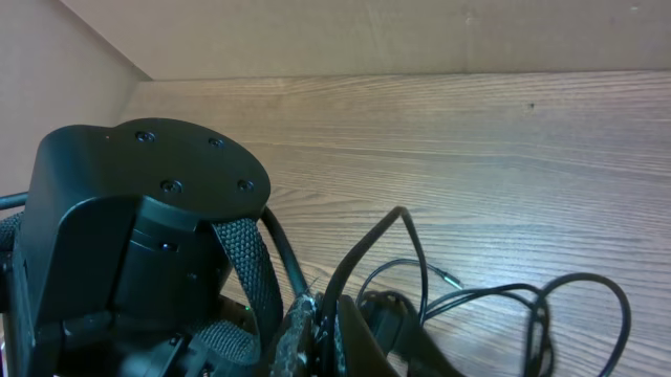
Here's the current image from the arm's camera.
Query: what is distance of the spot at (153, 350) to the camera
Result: 138mm
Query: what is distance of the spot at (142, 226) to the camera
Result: 104mm
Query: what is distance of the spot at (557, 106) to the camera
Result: 515mm
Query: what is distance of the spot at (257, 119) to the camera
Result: 733mm
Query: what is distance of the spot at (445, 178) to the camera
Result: 536mm
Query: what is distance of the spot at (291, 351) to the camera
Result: 63mm
